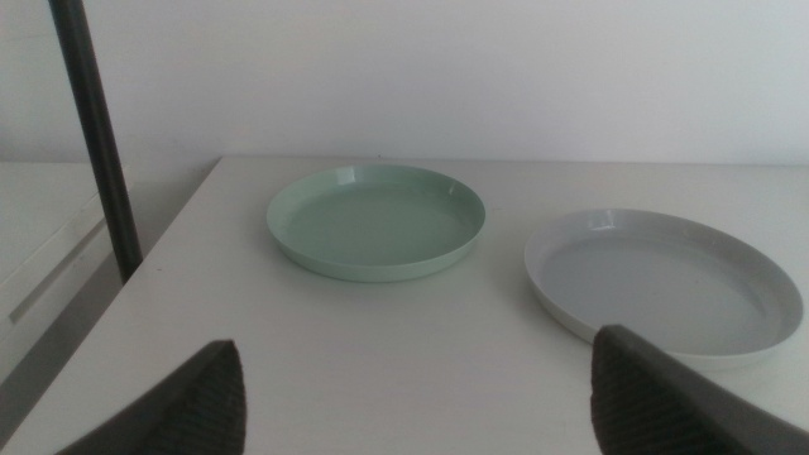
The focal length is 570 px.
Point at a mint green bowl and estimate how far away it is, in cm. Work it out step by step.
Pixel: (374, 223)
Endpoints: (268, 223), (483, 223)
Span in pixels = 483 - 268 = 215 px
True span ≈ 19.0 cm
Depth = focal length × true span / span in pixels = 570 × 19.0 / 215 = 50.4 cm
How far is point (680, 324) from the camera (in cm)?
39.8
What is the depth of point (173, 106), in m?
0.643
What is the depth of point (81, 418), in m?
0.325
